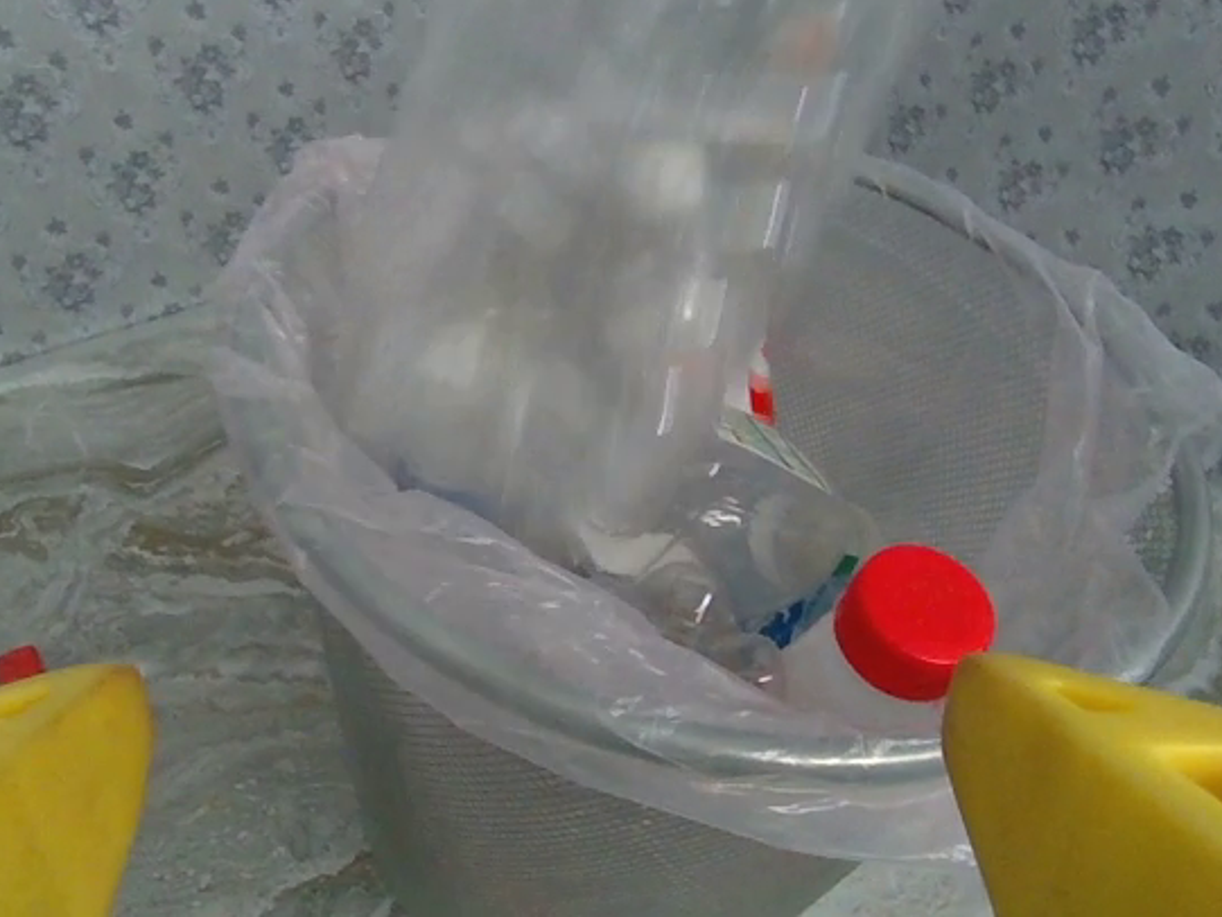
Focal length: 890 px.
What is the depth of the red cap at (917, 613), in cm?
20.0
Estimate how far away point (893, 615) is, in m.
0.186
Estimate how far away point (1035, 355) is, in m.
0.274
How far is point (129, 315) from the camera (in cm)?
67.0
